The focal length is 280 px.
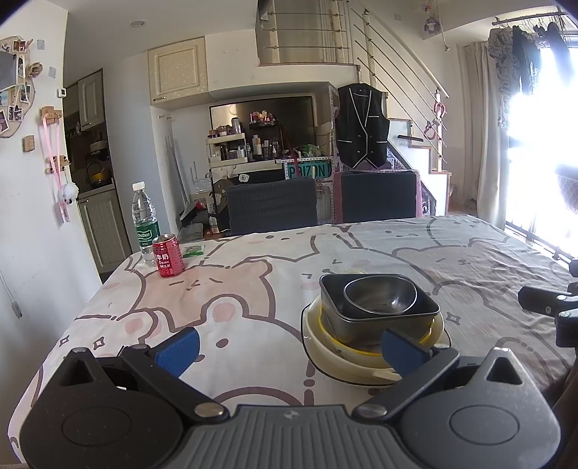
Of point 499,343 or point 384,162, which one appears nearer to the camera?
point 499,343

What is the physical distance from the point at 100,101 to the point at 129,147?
593 mm

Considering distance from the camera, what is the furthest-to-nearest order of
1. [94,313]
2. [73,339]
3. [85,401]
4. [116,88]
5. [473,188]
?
1. [473,188]
2. [116,88]
3. [94,313]
4. [73,339]
5. [85,401]

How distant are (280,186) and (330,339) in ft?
3.152

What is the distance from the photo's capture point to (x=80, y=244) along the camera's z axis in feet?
3.437

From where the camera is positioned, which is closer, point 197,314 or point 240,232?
point 197,314

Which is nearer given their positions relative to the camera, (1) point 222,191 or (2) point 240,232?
(2) point 240,232

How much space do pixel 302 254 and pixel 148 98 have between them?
208.3 cm

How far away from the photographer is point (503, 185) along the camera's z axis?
2401mm

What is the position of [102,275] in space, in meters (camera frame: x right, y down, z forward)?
(-1.916, 0.361, 2.342)

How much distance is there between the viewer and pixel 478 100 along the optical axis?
243.0 cm

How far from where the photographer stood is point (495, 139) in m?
2.295

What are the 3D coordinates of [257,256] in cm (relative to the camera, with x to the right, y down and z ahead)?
(-8.2, 5.6, 70.1)

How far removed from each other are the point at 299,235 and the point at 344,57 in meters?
1.996

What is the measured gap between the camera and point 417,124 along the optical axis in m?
2.253

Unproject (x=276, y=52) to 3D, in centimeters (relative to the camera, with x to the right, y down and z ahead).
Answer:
(-10.0, -154.1, 194.8)

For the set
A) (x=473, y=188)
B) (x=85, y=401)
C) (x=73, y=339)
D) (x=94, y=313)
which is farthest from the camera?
(x=473, y=188)

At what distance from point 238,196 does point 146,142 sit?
145.0 centimetres

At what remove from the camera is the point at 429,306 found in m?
0.305

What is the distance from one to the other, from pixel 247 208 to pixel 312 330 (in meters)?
0.916

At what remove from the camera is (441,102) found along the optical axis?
7.364 feet

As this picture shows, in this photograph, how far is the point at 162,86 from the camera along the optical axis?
187.7 cm

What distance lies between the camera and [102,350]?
375 millimetres
